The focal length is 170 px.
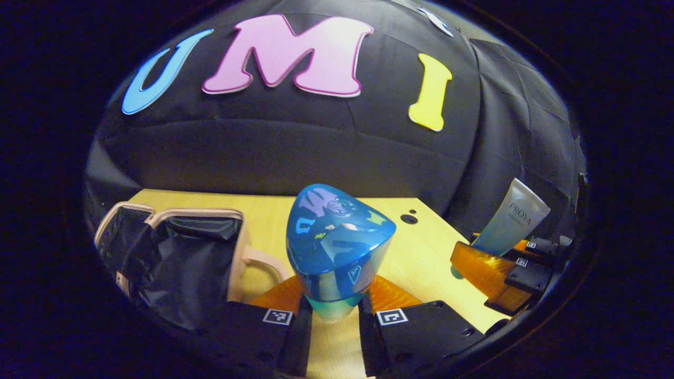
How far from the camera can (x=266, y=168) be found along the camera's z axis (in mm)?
393

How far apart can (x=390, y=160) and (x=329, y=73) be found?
0.307 m

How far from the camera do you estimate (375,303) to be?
7.9cm

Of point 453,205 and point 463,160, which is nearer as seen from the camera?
point 463,160

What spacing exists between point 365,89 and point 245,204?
1.483 feet

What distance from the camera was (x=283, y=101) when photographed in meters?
0.298

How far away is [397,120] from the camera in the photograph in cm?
38.5

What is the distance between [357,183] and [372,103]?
0.253 m

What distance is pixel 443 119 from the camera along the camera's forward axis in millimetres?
408

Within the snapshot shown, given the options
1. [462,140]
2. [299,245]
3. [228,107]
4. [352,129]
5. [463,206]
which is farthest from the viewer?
[463,206]

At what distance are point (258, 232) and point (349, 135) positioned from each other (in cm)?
32.9

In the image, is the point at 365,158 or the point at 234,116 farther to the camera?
the point at 365,158

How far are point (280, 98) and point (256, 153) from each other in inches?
6.18

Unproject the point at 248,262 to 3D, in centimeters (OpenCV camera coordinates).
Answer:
(-15.4, 14.1, 24.5)

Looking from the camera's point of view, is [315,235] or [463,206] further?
[463,206]

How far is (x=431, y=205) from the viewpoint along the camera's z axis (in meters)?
0.622

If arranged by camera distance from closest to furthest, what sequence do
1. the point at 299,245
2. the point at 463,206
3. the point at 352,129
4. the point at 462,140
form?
1. the point at 299,245
2. the point at 352,129
3. the point at 462,140
4. the point at 463,206

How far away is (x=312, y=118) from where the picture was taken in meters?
0.338

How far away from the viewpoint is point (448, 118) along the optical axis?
0.410 metres

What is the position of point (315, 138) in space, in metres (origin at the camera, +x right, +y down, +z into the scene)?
(-0.048, -0.142, 0.371)

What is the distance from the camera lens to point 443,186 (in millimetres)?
569

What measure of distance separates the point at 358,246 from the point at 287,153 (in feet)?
1.201

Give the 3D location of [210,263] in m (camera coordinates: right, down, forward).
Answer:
(-0.215, 0.138, 0.205)
